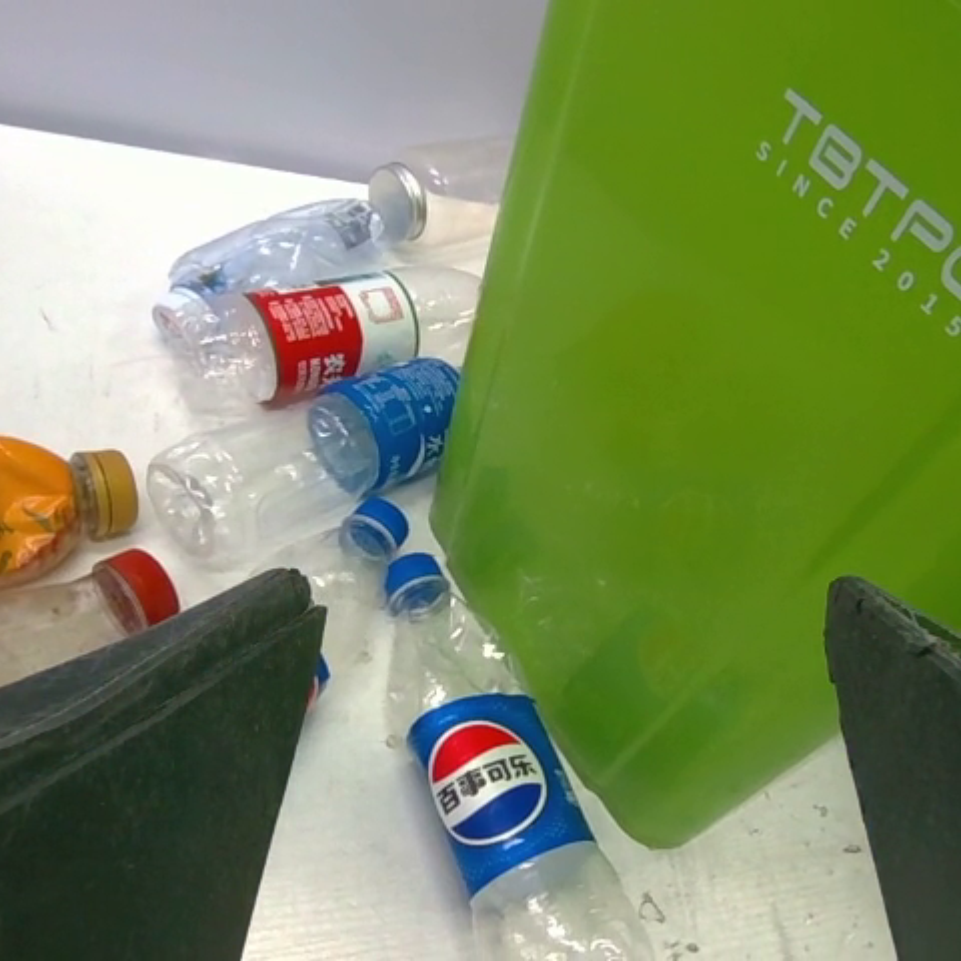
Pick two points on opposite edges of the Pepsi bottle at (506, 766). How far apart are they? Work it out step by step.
Actual size ≈ 5.6 cm
Edges: (433, 801), (550, 745)
Size in the image = √((550 − 433)² + (801 − 745)²) = 130 px
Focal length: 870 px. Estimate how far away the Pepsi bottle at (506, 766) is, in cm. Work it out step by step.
Distance from the camera = focal length × actual size ÷ size in the image = 870 × 5.6 ÷ 130 = 37.5 cm
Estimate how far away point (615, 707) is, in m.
0.39
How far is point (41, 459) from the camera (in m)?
0.39
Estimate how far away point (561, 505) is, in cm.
37.4
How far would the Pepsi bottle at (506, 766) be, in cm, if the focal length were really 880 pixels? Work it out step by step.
Distance from the camera = focal length × actual size ÷ size in the image = 880 × 5.6 ÷ 130 = 37.9 cm
